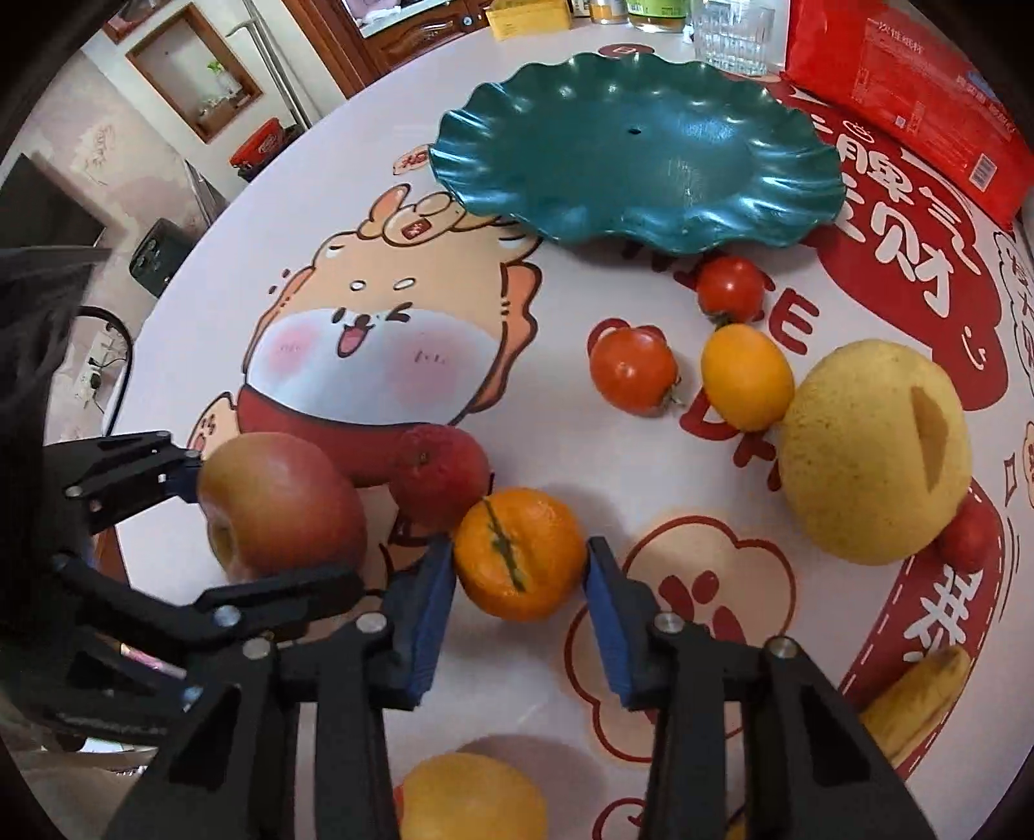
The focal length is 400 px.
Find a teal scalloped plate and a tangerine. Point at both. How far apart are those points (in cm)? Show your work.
Teal scalloped plate: at (680, 159), depth ~ 16.0 cm
Tangerine: at (518, 546), depth ~ 10.1 cm
Gap in the image plane ~ 20.2 cm
Depth gap = 16.0 - 10.1 = 5.9 cm
Distance = sqrt(gap in the image plane**2 + depth gap**2) = sqrt(20.2**2 + 5.9**2) = 21.0 cm
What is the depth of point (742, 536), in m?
0.12
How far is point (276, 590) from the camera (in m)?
0.09
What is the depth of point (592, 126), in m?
0.18
